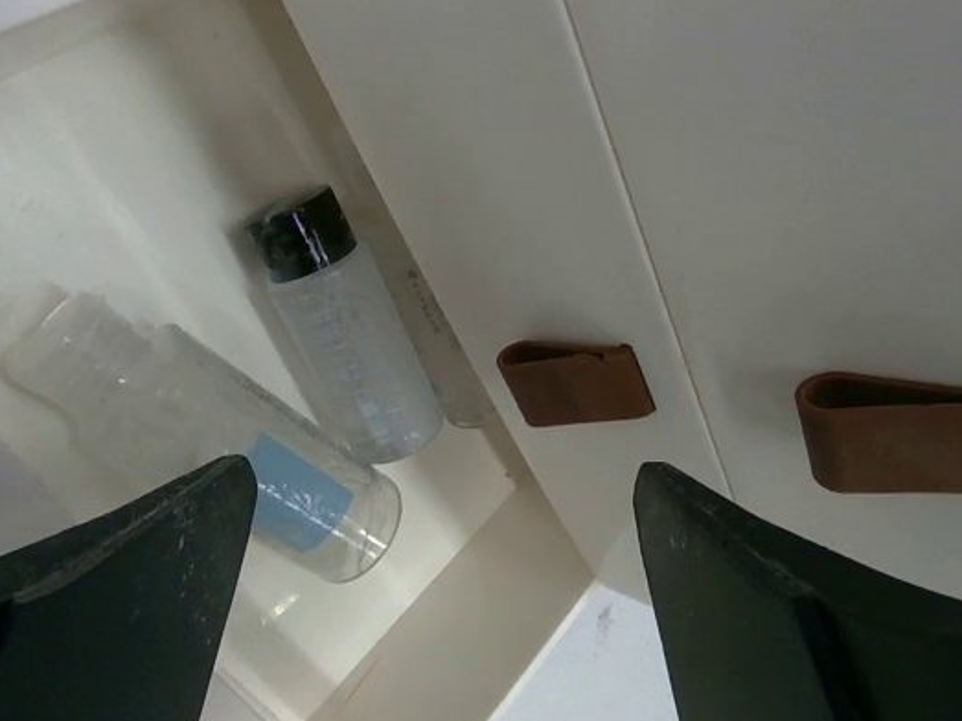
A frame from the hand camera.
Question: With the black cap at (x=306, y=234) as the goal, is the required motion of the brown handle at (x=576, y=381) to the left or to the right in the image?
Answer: left

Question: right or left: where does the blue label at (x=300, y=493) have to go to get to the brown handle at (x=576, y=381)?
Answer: right

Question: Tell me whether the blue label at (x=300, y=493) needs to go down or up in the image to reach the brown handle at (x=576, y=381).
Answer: up

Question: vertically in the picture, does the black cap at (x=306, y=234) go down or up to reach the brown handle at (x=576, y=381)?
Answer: down

